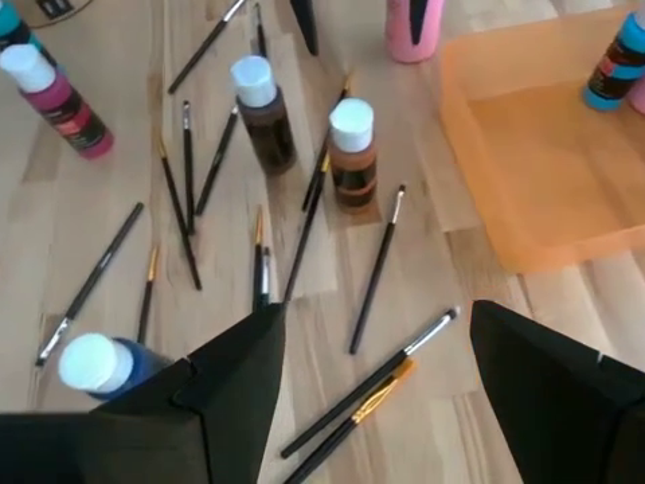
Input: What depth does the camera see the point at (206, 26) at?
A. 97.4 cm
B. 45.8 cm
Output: B.
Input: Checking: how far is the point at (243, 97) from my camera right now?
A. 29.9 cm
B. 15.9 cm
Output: A.
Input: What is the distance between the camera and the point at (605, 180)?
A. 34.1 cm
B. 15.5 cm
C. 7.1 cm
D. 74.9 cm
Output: A.
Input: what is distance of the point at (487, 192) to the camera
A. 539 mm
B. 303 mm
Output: B.
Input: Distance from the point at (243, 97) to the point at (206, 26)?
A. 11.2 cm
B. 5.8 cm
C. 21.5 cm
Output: C.
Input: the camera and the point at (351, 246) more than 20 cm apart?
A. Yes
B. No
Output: A.
